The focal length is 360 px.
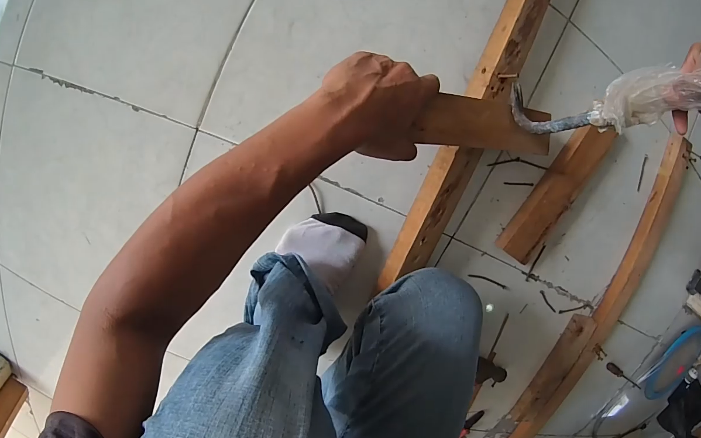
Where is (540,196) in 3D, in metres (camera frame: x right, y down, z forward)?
(0.285, -0.038, 0.492)

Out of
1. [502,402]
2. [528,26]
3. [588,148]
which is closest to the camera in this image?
[528,26]

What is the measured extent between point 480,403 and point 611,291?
0.375 m

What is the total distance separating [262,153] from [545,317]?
2.033 feet

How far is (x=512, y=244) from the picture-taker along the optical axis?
51.1 cm

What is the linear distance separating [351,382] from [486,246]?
0.304 meters

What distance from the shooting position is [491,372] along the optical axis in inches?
24.54

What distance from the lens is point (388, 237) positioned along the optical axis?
524mm

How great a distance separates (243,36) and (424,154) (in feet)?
0.964

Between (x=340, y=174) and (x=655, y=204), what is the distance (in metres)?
0.594

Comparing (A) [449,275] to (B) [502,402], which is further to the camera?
(B) [502,402]

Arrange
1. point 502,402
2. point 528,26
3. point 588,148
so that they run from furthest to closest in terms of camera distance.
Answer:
1. point 502,402
2. point 588,148
3. point 528,26

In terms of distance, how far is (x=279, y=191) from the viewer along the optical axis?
26.3 cm

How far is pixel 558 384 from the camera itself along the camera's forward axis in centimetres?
64.6

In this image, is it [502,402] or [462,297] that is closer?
[462,297]

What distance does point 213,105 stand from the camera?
43.7 centimetres

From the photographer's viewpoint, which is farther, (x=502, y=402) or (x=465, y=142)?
(x=502, y=402)

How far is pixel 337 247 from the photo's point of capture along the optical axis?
0.491 metres

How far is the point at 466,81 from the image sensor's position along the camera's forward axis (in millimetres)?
452

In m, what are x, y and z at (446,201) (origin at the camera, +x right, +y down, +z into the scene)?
(0.125, -0.023, 0.462)

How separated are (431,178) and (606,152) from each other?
1.037ft

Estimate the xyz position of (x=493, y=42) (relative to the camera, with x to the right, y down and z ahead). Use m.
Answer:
(0.179, -0.231, 0.398)

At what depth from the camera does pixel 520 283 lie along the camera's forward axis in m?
0.575
